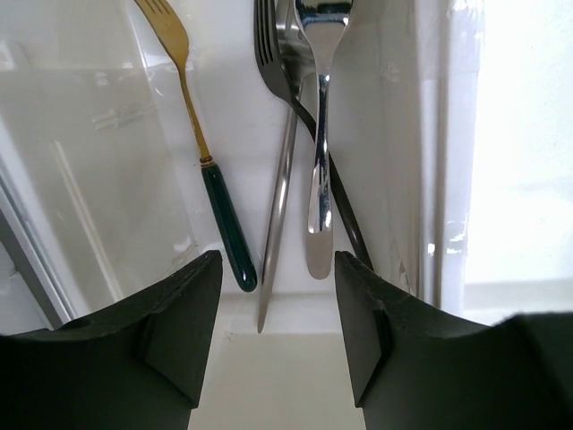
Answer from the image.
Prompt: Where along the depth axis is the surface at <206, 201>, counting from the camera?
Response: ~21.1 centimetres

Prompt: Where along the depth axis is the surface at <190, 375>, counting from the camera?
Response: ~10.5 centimetres

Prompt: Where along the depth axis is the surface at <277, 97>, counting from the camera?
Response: ~17.9 centimetres

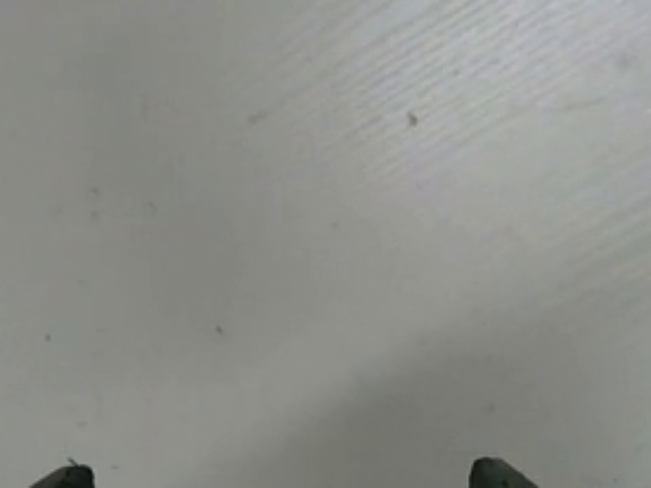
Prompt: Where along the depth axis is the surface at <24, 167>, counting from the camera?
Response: ~30.3 centimetres

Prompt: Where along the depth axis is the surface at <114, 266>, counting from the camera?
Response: ~29.9 centimetres

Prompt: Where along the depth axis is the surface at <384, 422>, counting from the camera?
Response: ~28.5 centimetres

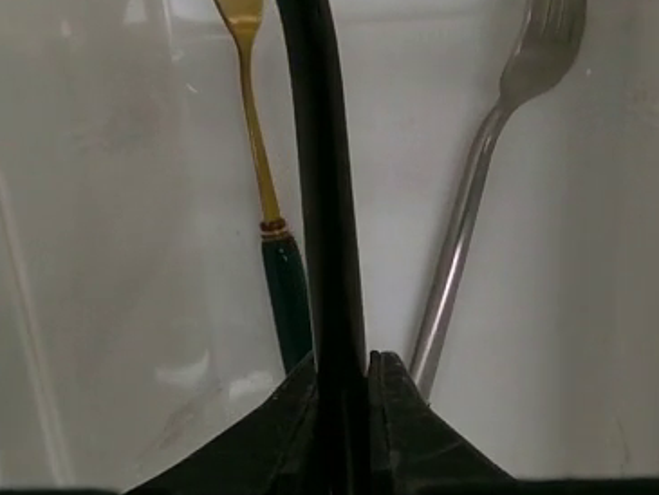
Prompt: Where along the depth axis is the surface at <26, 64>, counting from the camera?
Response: ~15.1 centimetres

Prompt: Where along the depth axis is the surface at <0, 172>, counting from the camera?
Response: ~14.3 centimetres

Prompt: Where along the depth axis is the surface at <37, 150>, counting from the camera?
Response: ~15.3 centimetres

